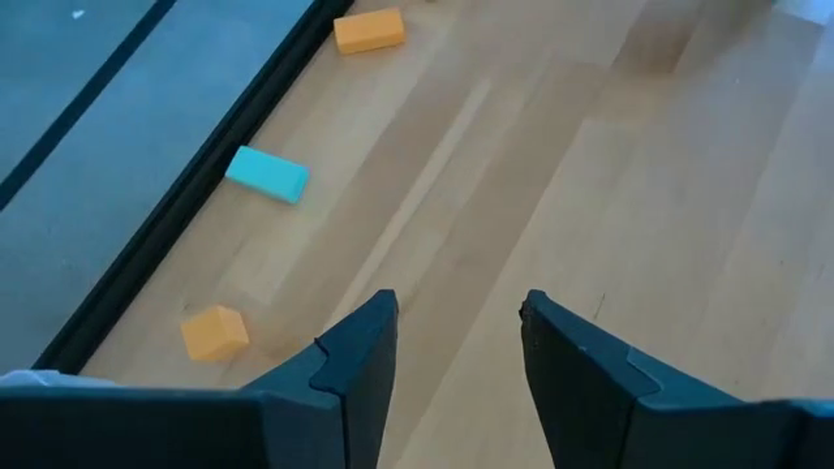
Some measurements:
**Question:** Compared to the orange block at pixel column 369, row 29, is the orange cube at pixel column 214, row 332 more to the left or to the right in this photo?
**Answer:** left

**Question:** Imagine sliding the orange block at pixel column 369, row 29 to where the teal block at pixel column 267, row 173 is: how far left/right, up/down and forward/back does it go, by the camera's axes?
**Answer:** left 78 mm, down 136 mm, back 35 mm

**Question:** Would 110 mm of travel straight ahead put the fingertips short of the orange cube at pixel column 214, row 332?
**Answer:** yes

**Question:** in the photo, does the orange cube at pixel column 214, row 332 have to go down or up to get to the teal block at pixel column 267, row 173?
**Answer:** up

